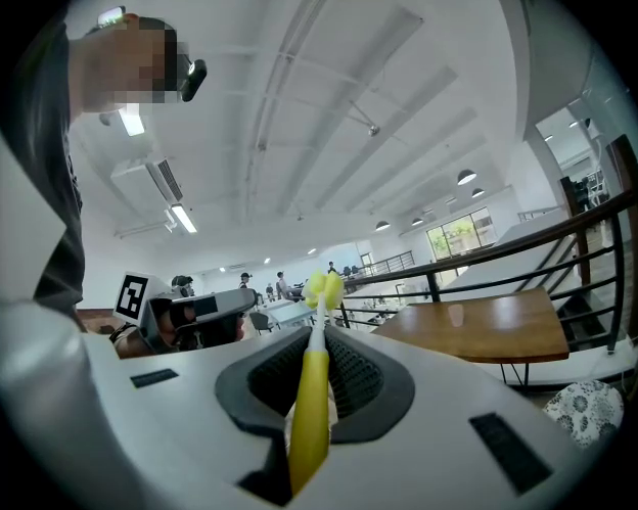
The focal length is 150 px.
**Question:** Which is at a greater distance from the camera, the point at (439, 160) or the point at (407, 193)? Format: JSON
**Answer:** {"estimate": "point at (407, 193)"}

**Question:** Work out how far the point at (262, 236) is from the camera's viewpoint. Measure in feet. Format: JSON
**Answer:** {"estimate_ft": 16.3}

**Question:** How far is the point at (321, 164) from me, looking through this camera? Measure in feet. Format: JSON
**Answer:** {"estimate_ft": 11.6}

**Question:** Please give distance of the point at (355, 297) from the point at (262, 236). Measure in feet. Format: JSON
**Answer:** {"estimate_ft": 13.1}

**Question:** Work out how far the point at (355, 297) is from the camera's viewpoint. Measure in feet. Format: JSON
**Answer:** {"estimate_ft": 6.7}

**Question:** Could you estimate how far the point at (334, 164) is from the camera? Measure in feet. Format: JSON
**Answer:** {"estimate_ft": 12.2}

**Question:** Could you estimate how far the point at (255, 134) is from the camera? Measure in feet. Format: JSON
**Answer:** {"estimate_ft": 6.2}

